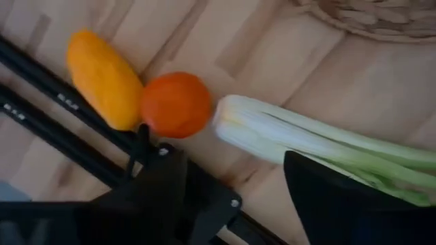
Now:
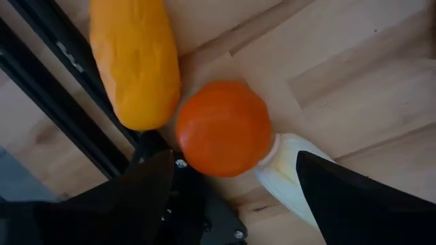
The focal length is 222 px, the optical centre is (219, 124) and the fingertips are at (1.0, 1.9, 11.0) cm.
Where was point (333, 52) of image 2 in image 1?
[233, 31]
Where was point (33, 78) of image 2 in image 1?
[48, 127]
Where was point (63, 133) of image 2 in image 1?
[78, 166]
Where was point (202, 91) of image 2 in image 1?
[152, 82]
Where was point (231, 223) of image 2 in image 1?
[226, 195]
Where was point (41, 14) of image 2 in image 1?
[46, 81]
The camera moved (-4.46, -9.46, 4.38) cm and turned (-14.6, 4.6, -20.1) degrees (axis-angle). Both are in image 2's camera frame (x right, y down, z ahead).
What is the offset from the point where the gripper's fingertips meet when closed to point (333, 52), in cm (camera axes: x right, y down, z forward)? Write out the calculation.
Match in image 1: (233, 31)
Lens distortion: small
Corrected for the turn = (233, 31) rotated by (14.6, -4.6, 20.1) degrees = (263, -33)
Disparity in y = -33 - 52 = -85 px
Pixels from centre = -33 - 124 = -157 px
Depth = (focal length * move down - pixels from centre * move ahead) / disparity = (222 * (-9.46) - (-157) * 4.38) / (-85) = (-2100.12 - (-687.66)) / (-85) = -1412.46 / (-85) = 16.6 cm
Right of the camera = (x - centre x) * depth / focal length = (333 - 219) * 16.6 / 222 = 8.5 cm
Down from the camera = (y - centre y) * depth / focal length = (52 - 124) * 16.6 / 222 = -5.4 cm
Offset = (right, down, depth) - fingertips = (8.5, -5.4, 16.6) - (1.0, 1.9, 11.0) = (7.5, -7.3, 5.6) cm
Would the fingertips close on that exact spot? no
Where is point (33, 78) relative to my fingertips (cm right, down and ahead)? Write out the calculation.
Match in image 1: (48, 127)
Lens distortion: small
Corrected for the turn = (48, 127) rotated by (14.6, -4.6, 20.1) degrees = (26, -3)
Disparity in y = -3 - 78 = -81 px
Pixels from centre = -3 - 124 = -127 px
Depth = (focal length * move down - pixels from centre * move ahead) / disparity = (222 * (-9.46) - (-127) * 4.38) / (-81) = (-2100.12 - (-556.26)) / (-81) = -1543.86 / (-81) = 19.1 cm
Right of the camera ~ -16.3 cm
Down from the camera ~ -4.0 cm
Offset = (right, down, depth) - fingertips = (-16.3, -4.0, 19.1) - (1.0, 1.9, 11.0) = (-17.3, -5.9, 8.1) cm
Would the fingertips close on that exact spot? no
